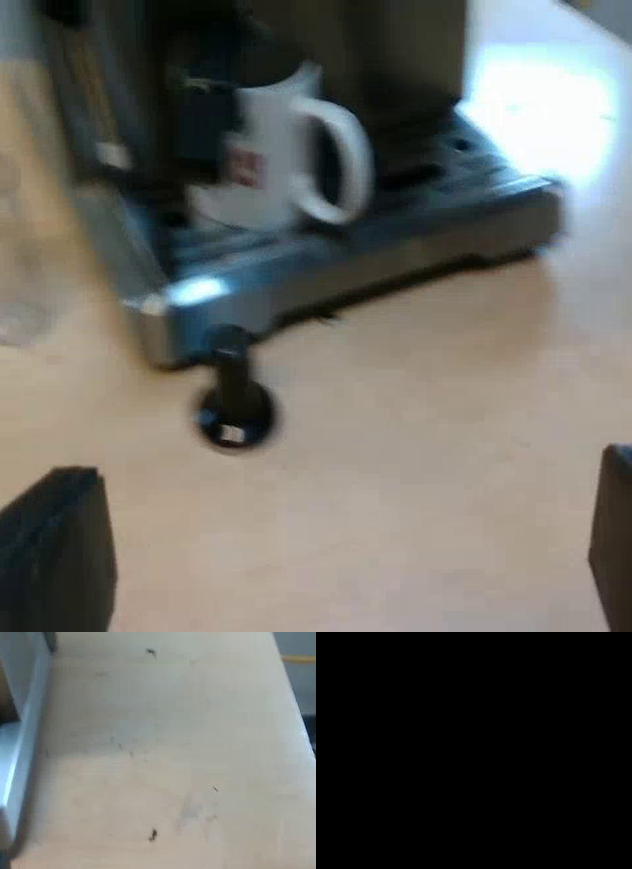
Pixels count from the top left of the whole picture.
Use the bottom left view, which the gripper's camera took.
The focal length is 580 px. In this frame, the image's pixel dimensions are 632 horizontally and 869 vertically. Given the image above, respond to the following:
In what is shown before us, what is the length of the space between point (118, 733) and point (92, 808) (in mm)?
109

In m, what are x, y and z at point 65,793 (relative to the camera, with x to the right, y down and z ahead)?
(-0.090, 0.042, 0.567)

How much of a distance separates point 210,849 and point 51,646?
0.371 metres

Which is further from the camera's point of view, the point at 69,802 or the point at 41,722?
the point at 41,722

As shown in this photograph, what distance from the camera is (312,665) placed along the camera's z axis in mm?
1437

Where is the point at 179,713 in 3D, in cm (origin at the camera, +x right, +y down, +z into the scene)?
(2.4, -4.1, 64.5)

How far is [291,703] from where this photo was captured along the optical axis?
2.105ft

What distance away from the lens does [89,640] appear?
774 millimetres

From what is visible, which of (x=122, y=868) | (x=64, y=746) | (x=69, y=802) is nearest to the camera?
(x=122, y=868)

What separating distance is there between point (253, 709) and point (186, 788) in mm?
139

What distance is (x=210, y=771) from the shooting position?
22.58 inches

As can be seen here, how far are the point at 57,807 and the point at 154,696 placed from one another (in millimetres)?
189

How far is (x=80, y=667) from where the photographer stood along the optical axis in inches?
28.62

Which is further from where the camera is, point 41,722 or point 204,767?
point 41,722

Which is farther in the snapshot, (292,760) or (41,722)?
(41,722)

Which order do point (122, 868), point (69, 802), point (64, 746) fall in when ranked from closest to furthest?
1. point (122, 868)
2. point (69, 802)
3. point (64, 746)

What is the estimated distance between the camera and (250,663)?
70.6 cm

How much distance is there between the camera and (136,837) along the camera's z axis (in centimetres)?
51.9

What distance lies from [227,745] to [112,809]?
140 mm

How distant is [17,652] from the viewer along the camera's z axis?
59.4 cm

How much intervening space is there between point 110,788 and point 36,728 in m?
0.108

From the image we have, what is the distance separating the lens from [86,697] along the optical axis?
68.0 centimetres

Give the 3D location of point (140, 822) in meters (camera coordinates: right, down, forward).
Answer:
(-0.016, 0.066, 0.532)
